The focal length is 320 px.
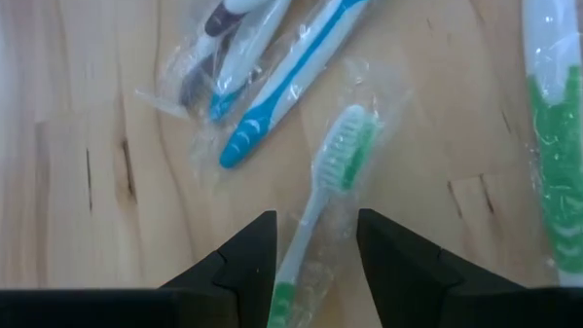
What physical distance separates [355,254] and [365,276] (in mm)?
10

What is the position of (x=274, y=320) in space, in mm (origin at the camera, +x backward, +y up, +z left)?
(-109, -55, 6)

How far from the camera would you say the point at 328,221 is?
113mm

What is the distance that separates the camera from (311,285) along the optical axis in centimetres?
11.1

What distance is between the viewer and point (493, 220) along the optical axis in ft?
0.328

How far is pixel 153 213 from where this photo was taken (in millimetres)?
131

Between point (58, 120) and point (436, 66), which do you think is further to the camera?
point (58, 120)

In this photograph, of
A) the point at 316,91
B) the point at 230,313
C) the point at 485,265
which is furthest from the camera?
the point at 316,91

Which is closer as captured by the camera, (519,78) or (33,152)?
(519,78)

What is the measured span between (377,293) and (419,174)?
0.139 ft

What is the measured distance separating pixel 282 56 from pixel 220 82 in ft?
0.088

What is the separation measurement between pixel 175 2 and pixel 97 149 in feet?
0.252

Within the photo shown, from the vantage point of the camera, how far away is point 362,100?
0.117 metres

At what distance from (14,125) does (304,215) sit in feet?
0.515

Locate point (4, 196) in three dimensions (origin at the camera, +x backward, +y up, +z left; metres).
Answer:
(-0.152, -0.016, 0.140)

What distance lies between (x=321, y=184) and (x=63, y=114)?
131 mm

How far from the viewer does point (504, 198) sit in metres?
0.100

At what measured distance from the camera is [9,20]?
0.566 ft

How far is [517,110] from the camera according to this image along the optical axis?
10.3cm

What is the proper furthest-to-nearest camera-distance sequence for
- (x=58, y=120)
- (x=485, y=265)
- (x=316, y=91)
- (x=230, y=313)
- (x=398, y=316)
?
(x=58, y=120) → (x=316, y=91) → (x=485, y=265) → (x=398, y=316) → (x=230, y=313)

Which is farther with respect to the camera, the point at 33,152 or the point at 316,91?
the point at 33,152

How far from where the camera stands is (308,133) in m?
0.120

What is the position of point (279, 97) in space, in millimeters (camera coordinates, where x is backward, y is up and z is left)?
(-119, 25, 4)
